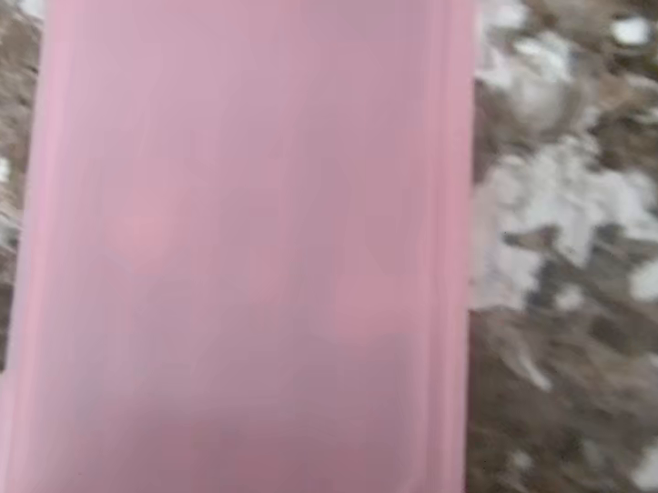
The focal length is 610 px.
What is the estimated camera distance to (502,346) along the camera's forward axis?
0.11 metres

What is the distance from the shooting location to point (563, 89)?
11.2 centimetres

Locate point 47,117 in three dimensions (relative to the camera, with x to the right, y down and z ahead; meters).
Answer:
(-0.053, -0.022, 0.109)

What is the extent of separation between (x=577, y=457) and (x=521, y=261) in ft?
0.10

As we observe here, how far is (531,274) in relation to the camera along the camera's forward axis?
10.9 centimetres

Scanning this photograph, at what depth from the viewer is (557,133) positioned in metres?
0.11

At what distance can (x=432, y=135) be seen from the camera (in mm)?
101

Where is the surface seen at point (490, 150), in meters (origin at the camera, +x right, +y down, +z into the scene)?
(0.028, -0.016, 0.112)

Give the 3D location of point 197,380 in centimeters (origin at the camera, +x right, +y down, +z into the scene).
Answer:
(-2.2, 2.1, 10.0)

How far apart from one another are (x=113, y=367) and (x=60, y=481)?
0.02 metres

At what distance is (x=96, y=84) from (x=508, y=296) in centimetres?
8.1

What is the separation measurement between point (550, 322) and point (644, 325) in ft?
0.05

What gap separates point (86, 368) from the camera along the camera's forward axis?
0.334 feet

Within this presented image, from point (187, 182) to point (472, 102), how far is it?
5.2cm

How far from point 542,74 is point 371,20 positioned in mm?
33

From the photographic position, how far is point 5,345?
0.12 m

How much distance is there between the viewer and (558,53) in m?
0.11

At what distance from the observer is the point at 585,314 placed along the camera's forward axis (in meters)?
0.11
